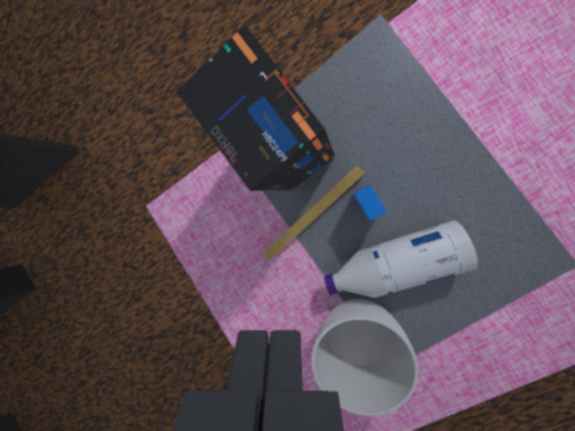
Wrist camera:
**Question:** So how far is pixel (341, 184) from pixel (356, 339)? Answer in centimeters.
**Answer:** About 24.8 centimeters.

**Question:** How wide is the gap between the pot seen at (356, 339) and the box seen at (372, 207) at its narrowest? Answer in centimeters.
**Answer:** About 12.1 centimeters.

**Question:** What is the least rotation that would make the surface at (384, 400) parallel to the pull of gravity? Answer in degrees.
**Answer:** About 2°.

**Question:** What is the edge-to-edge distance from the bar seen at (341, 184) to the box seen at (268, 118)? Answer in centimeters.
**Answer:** About 3.4 centimeters.

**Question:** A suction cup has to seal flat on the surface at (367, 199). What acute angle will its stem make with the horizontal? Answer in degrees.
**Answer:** About 90°.

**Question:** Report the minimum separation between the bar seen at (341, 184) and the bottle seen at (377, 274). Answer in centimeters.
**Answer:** About 7.5 centimeters.

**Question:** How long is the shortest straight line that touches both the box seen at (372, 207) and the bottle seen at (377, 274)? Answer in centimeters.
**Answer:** About 4.1 centimeters.

